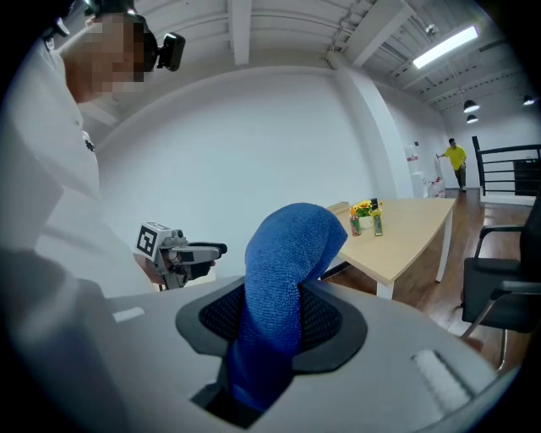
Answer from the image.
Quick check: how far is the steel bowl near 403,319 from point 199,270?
No steel bowl in view, so I can't say.
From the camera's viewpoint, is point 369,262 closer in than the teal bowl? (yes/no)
I don't see a teal bowl.
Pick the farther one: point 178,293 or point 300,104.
That would be point 300,104.
